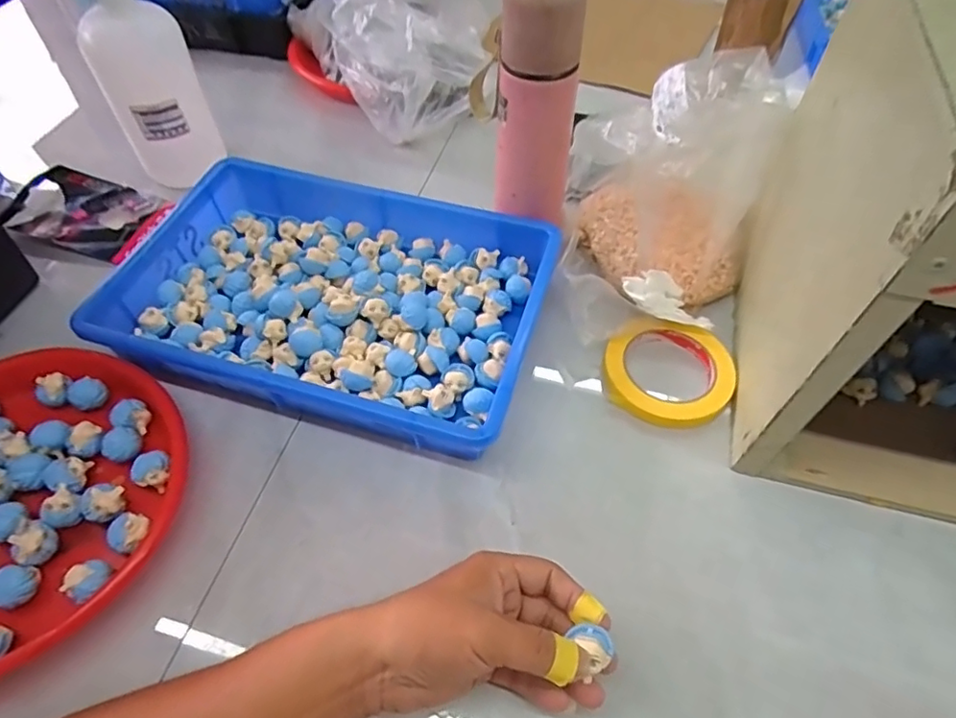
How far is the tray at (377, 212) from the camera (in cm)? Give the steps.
Opposite edges: (83, 301), (504, 421)
Real size ≈ 40.4 cm
Apparent size = √((504 − 83)² + (421 − 301)²) = 438 px
Focal length ≈ 580 px
Depth = focal length × real size / apparent size = 580 × 40.4 / 438 = 53.5 cm
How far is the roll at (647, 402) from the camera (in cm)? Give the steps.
Opposite edges: (601, 372), (736, 372)
Real size ≈ 11.9 cm
Apparent size = 736 − 601 = 135 px
Depth = focal length × real size / apparent size = 580 × 11.9 / 135 = 51.1 cm
